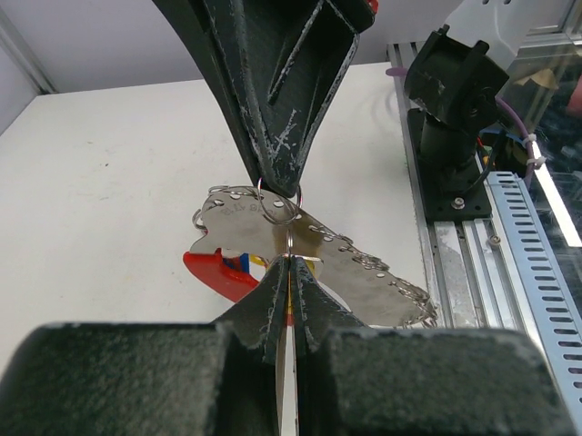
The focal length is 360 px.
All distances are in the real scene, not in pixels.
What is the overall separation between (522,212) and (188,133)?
470 millimetres

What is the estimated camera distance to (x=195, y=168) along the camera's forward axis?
20.01 inches

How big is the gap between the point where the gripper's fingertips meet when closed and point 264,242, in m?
0.02

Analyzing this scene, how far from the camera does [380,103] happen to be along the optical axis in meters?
0.54

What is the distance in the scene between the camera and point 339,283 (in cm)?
17.9

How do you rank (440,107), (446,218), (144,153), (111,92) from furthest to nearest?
(111,92) → (144,153) → (446,218) → (440,107)

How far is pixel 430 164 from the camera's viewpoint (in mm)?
433

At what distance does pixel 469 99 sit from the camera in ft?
1.10

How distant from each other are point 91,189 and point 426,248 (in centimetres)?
46.1

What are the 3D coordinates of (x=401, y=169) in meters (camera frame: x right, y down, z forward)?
(0.139, -0.066, 0.451)

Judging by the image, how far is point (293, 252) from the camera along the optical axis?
6.29 inches

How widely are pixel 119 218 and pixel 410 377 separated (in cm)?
49.9

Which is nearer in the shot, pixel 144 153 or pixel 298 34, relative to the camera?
pixel 298 34

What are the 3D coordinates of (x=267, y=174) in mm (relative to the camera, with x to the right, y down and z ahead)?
(-9, -18, 134)

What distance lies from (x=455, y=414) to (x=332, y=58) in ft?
0.50

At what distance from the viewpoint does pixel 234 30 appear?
0.12 m

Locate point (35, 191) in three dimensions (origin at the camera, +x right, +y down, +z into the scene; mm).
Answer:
(-384, -46, 529)

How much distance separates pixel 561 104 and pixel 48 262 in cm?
71.1

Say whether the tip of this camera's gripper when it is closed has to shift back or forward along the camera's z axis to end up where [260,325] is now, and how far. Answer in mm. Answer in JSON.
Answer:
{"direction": "back", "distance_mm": 71}

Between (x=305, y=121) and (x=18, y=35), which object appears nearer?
(x=305, y=121)

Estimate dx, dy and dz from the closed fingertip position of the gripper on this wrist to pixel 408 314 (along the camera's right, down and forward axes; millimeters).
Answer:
(64, 33, 46)

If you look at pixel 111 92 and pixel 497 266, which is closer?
pixel 497 266

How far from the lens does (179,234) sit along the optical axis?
43.7 cm

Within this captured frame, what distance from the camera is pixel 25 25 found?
0.68 m

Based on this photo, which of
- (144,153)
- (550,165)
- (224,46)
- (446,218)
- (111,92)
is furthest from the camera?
(111,92)

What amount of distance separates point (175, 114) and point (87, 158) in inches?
6.10

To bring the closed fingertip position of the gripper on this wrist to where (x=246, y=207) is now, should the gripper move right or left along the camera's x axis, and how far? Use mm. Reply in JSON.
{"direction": "left", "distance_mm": 18}
